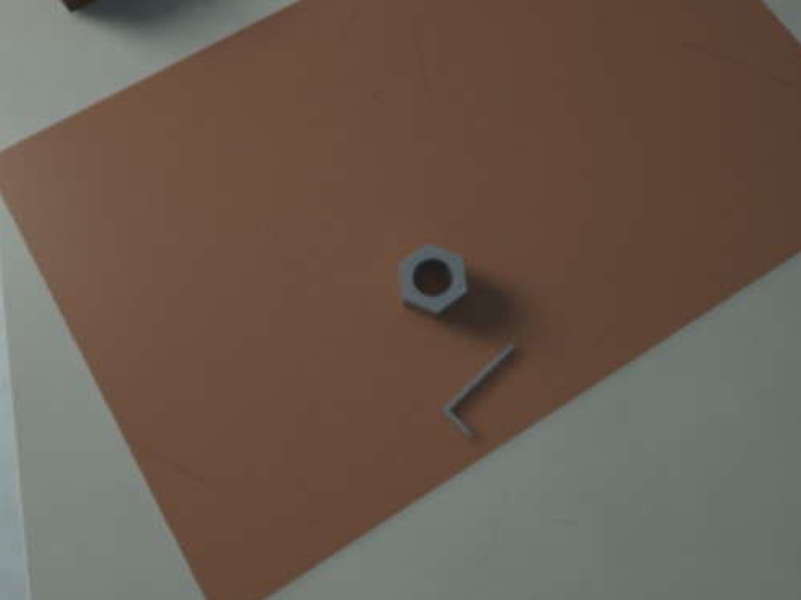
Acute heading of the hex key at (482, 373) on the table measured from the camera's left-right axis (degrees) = 43°
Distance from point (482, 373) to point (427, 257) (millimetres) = 52 millimeters
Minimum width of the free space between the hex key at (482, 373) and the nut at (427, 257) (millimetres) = 26 millimeters
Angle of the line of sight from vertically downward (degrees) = 18°
